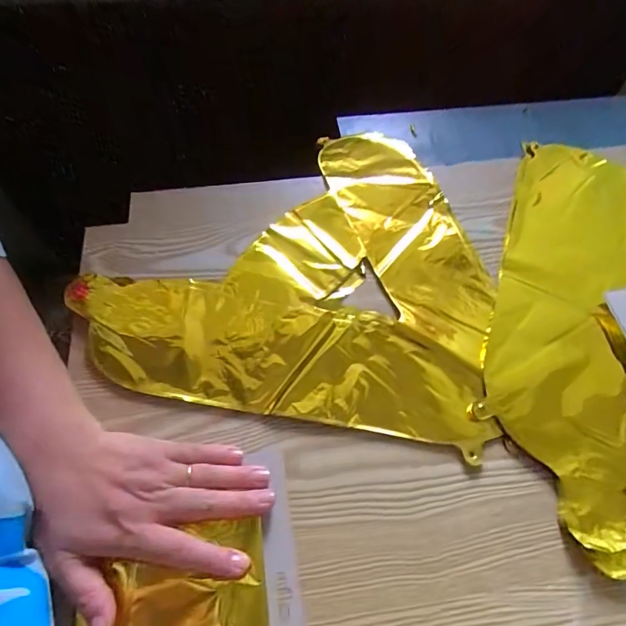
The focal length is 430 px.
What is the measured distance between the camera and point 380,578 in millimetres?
300

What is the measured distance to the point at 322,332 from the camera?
15.23 inches

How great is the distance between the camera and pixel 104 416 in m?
0.35

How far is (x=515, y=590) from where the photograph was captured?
298mm

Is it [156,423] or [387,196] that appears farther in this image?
[387,196]

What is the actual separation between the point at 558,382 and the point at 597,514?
0.335 ft

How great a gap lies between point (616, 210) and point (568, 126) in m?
0.19

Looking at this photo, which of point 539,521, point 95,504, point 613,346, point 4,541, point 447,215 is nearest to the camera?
point 4,541

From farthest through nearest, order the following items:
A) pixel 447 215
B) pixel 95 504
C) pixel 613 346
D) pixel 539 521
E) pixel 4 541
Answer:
pixel 447 215 > pixel 613 346 > pixel 539 521 > pixel 95 504 > pixel 4 541

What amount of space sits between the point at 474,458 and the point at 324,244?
0.23 metres

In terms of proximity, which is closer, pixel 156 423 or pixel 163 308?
pixel 156 423

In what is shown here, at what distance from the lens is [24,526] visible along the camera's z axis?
259 mm

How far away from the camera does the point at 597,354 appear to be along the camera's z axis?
15.06 inches

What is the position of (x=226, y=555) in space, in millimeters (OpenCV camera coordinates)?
(-58, 164, 289)

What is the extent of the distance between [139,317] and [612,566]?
1.367ft

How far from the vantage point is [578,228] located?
45.0cm

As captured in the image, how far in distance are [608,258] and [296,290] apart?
0.32 m

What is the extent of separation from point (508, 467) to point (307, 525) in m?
0.16

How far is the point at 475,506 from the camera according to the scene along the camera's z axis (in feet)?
1.06

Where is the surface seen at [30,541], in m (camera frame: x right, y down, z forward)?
(-0.177, 0.143, 0.268)

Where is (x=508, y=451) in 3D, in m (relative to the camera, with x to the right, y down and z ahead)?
(0.156, 0.111, 0.341)

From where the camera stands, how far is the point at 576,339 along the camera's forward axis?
1.272ft

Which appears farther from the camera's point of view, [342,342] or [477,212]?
[477,212]
